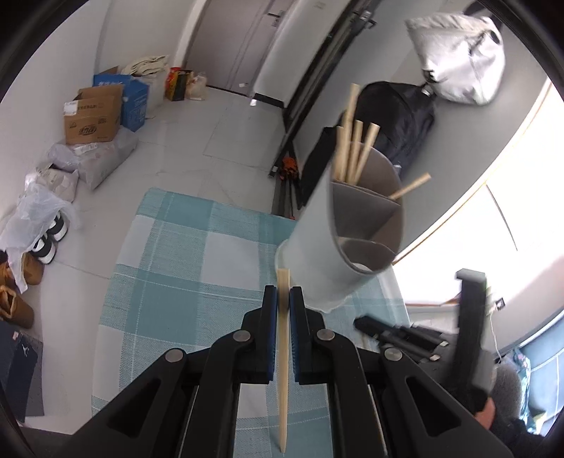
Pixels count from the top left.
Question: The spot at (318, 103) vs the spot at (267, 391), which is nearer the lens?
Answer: I'd say the spot at (267, 391).

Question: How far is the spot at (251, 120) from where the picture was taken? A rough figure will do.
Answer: Its depth is about 157 centimeters.

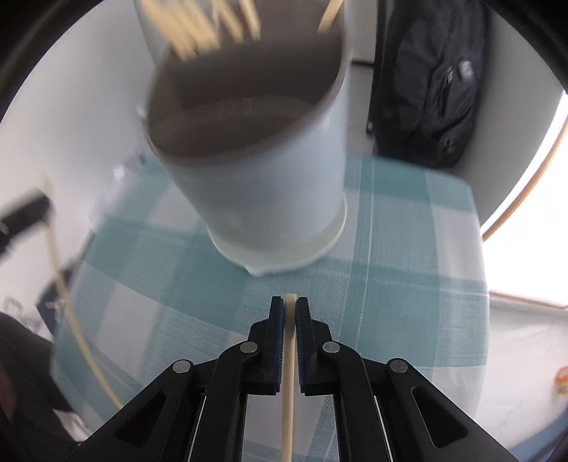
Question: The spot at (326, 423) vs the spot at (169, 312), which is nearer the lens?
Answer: I'd say the spot at (326, 423).

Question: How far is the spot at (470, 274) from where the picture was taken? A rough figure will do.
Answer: Its depth is about 14 centimeters.

